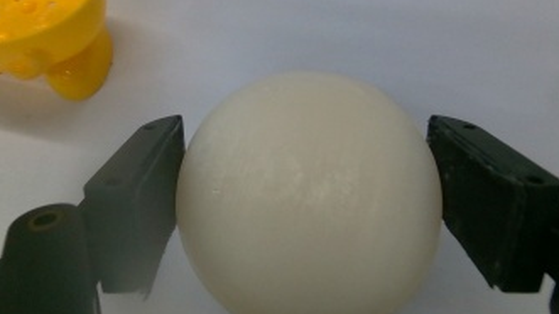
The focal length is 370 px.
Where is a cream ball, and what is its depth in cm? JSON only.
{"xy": [309, 205], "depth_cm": 7.1}
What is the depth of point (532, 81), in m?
0.170
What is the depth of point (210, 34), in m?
0.199
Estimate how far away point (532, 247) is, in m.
0.066
